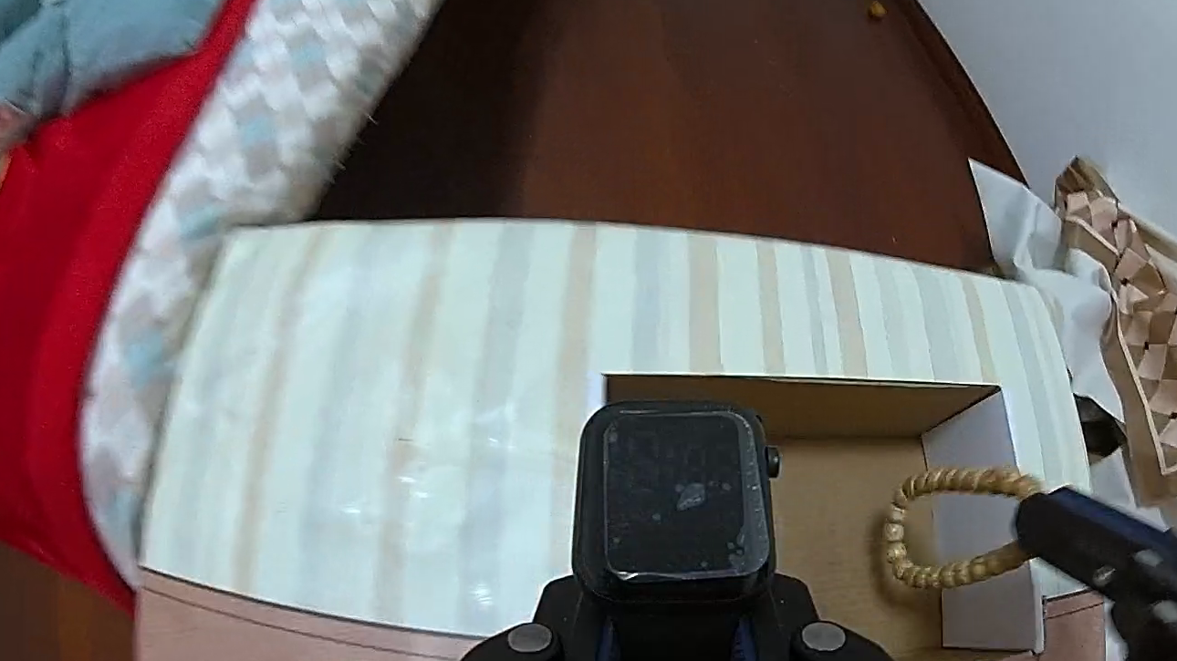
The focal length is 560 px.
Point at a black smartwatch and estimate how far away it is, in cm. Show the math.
Position in the image: (674, 521)
Endpoints: (573, 571), (771, 577)
Span in pixels = sqrt((771 - 573)**2 + (577 - 571)**2) = 198 px
Physical span ~ 3.1 cm
Depth = focal length * physical span / span in pixels = 560 * 3.1 / 198 = 8.8 cm
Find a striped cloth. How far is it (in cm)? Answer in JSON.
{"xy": [385, 397], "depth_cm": 24.9}
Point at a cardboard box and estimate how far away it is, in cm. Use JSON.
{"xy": [851, 438], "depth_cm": 27.3}
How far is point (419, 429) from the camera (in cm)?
24.6
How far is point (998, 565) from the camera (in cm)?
16.5
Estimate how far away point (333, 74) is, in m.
0.33
